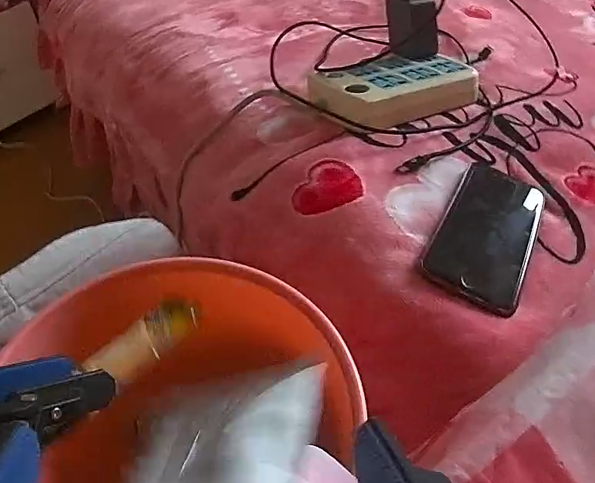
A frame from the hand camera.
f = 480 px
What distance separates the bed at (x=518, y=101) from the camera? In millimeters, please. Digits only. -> 445
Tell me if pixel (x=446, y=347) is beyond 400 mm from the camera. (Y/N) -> N.
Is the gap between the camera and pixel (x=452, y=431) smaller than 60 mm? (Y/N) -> N.
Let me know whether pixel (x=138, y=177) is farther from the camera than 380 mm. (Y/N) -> Y.
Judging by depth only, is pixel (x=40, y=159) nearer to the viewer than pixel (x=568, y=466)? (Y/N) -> N.
